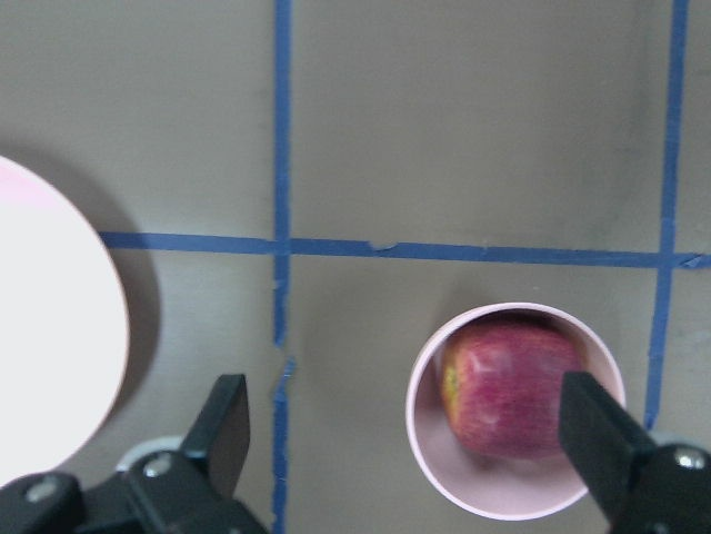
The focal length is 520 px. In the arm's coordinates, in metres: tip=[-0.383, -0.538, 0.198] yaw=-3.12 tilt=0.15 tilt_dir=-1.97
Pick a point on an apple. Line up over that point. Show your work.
Apple: pixel (504, 364)
Going straight down, the gripper lands at: (373, 309)
Gap right in the picture ≈ 0.065 m
Gap up in the picture ≈ -0.021 m
Picture right, in the arm's axes = (cos(yaw), sin(yaw)) = (cos(-3.12), sin(-3.12)) = (-1.000, -0.022)
Picture up, in the arm's axes = (-sin(yaw), cos(yaw)) = (0.022, -1.000)
Move = gap right × picture right + gap up × picture up = 0.065 × (-1.000, -0.022) + (-0.021) × (0.022, -1.000) = (-0.065, 0.020) m
Goal = tip + move = (-0.383, -0.538) + (-0.065, 0.020) = (-0.448, -0.518) m
Length of the move = √((-0.065)² + 0.020²) = 0.068 m
Already lined up (within 0.02 m)? 0.068 ≥ 0.02, so no
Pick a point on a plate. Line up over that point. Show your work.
Plate: pixel (62, 299)
Going straight down, the gripper lands at: (373, 309)
Gap right in the picture ≈ -0.184 m
Gap up in the picture ≈ 0.010 m
Picture right, in the arm's axes = (cos(yaw), sin(yaw)) = (cos(-3.12), sin(-3.12)) = (-1.000, -0.022)
Picture up, in the arm's axes = (-sin(yaw), cos(yaw)) = (0.022, -1.000)
Move = gap right × picture right + gap up × picture up = -0.184 × (-1.000, -0.022) + 0.010 × (0.022, -1.000) = (0.184, -0.006) m
Goal = tip + move = (-0.383, -0.538) + (0.184, -0.006) = (-0.199, -0.544) m
Length of the move = √(0.184² + (-0.006)²) = 0.184 m
Already lined up (within 0.02 m)? 0.184 ≥ 0.02, so no
